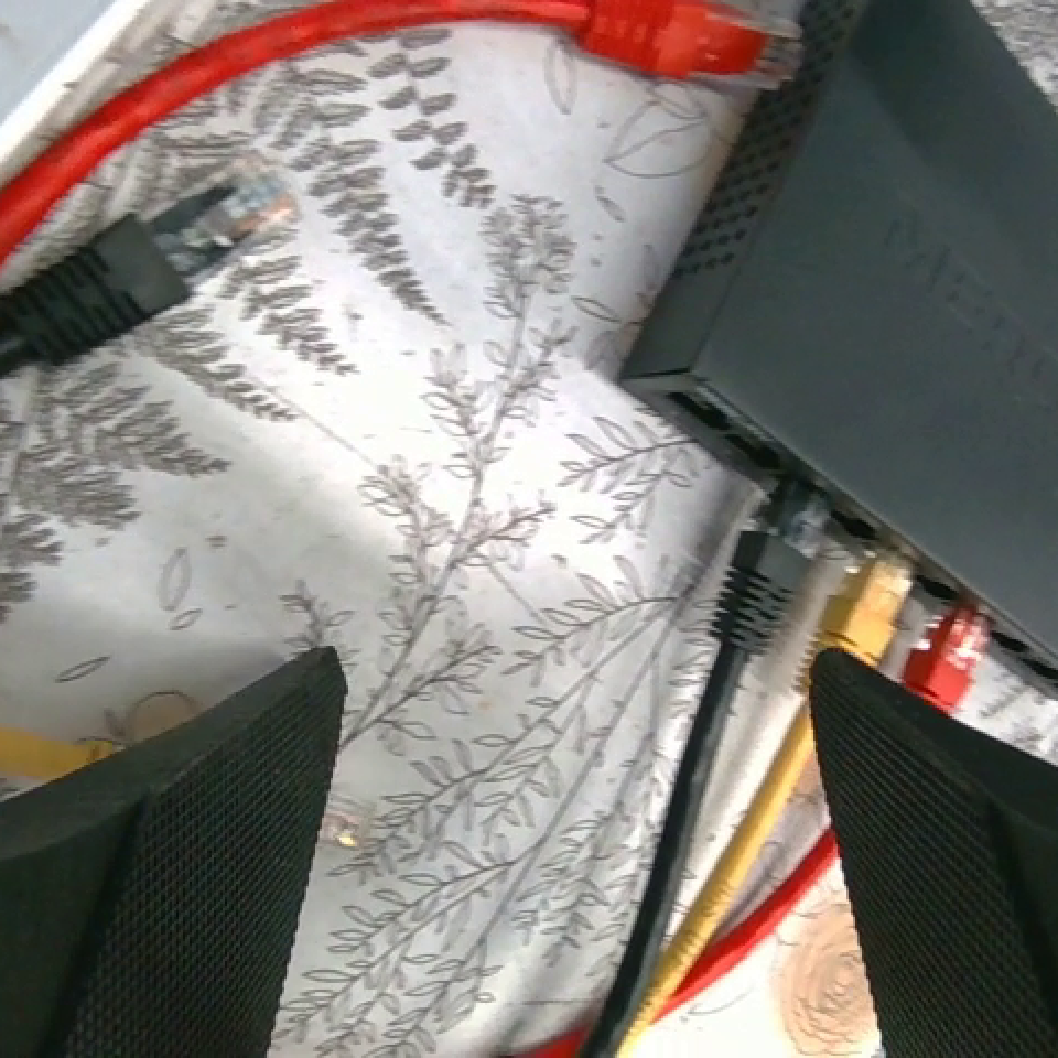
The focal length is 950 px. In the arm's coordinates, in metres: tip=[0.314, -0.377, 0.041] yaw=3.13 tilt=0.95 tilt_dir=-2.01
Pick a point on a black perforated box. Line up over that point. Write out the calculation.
Black perforated box: pixel (935, 340)
Spot straight below the gripper: (508, 638)
Gap right in the image ≈ 0.079 m
Gap up in the image ≈ 0.057 m
Image right, in the arm's axes = (cos(yaw), sin(yaw)) = (cos(3.13), sin(3.13)) = (-1.000, 0.012)
Image up, in the arm's axes = (-sin(yaw), cos(yaw)) = (-0.012, -1.000)
Move = gap right * image right + gap up * image up = 0.079 * (-1.000, 0.012) + 0.057 * (-0.012, -1.000) = (-0.080, -0.056) m
Goal = tip + move = (0.314, -0.377) + (-0.080, -0.056) = (0.234, -0.433) m
Length of the move = sqrt((-0.080)^2 + (-0.056)^2) = 0.098 m
Already lined up (within 0.02 m)? 0.098 >= 0.02, so no
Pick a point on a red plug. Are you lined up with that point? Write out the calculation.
Red plug: pixel (942, 662)
Spot straight below the gripper: (508, 638)
Gap right in the image ≈ 0.097 m
Gap up in the image ≈ -0.010 m
Image right, in the arm's axes = (cos(yaw), sin(yaw)) = (cos(3.13), sin(3.13)) = (-1.000, 0.012)
Image up, in the arm's axes = (-sin(yaw), cos(yaw)) = (-0.012, -1.000)
Move = gap right * image right + gap up * image up = 0.097 * (-1.000, 0.012) + (-0.010) * (-0.012, -1.000) = (-0.097, 0.011) m
Goal = tip + move = (0.314, -0.377) + (-0.097, 0.011) = (0.217, -0.366) m
Length of the move = sqrt((-0.097)^2 + 0.011^2) = 0.098 m
Lined up (within 0.02 m)? 0.098 >= 0.02, so no
